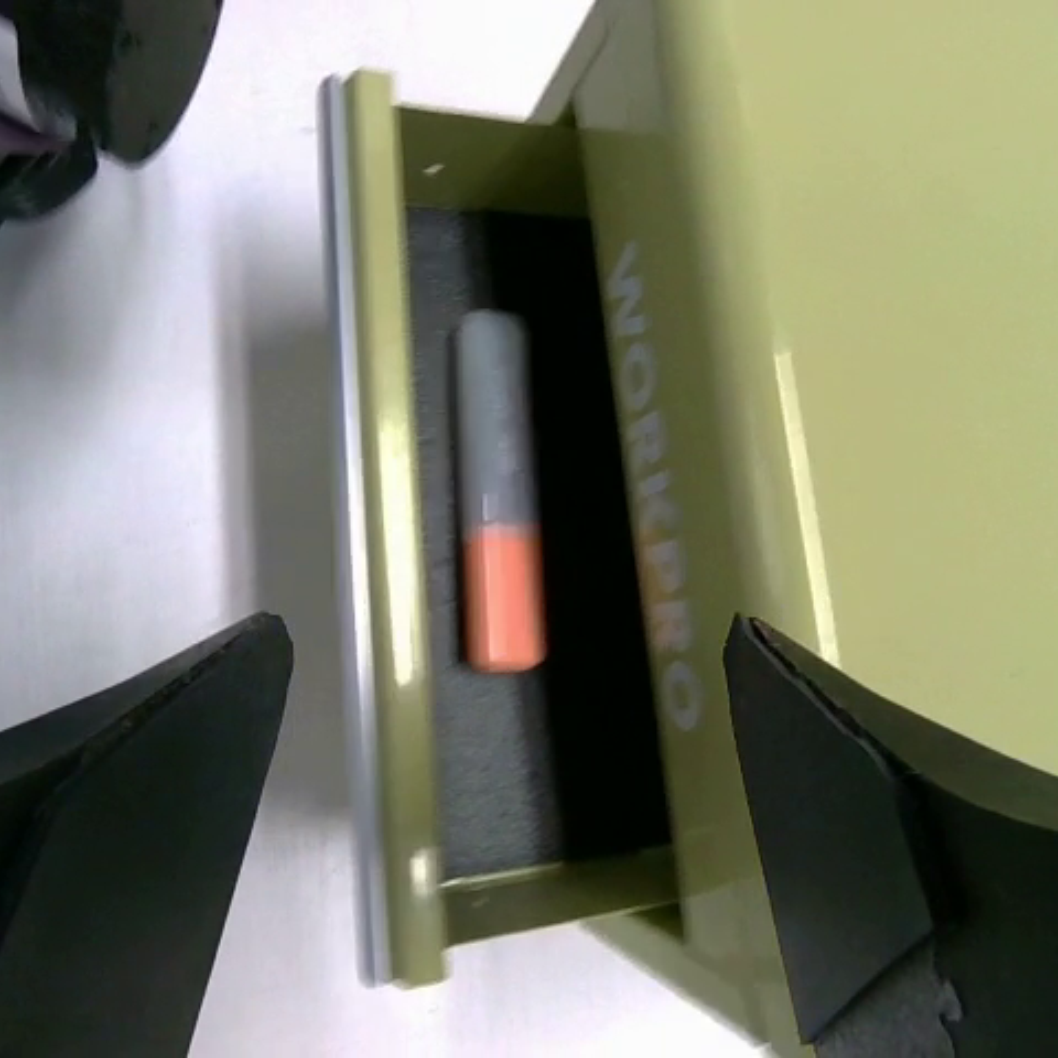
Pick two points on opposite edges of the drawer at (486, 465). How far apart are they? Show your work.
Physical size ≈ 23.6 cm
Endpoints: (461, 115), (520, 931)
Size in the image = √((520 − 461)² + (931 − 115)²) = 818 px
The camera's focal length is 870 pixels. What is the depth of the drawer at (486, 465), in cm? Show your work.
Depth = focal length × physical size ÷ size in the image = 870 × 23.6 ÷ 818 = 25.1 cm
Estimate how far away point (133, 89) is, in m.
0.166
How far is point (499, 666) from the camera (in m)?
0.265
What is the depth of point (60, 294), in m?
0.333
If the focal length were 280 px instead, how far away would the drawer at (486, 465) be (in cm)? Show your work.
Depth = focal length × physical size ÷ size in the image = 280 × 23.6 ÷ 818 = 8.1 cm
